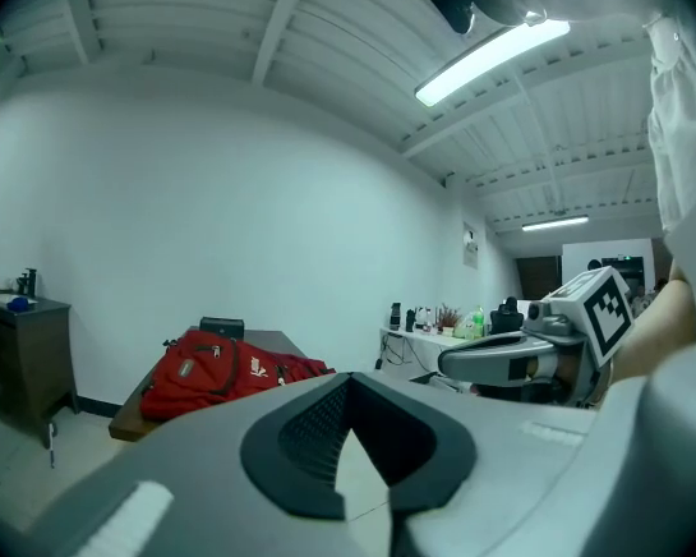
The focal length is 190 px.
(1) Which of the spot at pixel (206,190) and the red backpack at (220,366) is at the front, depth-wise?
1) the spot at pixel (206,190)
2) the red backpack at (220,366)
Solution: 2
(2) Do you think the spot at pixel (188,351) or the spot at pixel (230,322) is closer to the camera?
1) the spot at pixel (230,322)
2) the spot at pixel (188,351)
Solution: 2
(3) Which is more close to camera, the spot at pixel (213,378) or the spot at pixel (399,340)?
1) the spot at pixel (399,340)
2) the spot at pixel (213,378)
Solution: 2
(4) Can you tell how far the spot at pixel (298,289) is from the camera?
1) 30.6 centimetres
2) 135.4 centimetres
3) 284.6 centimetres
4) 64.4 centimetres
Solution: 2
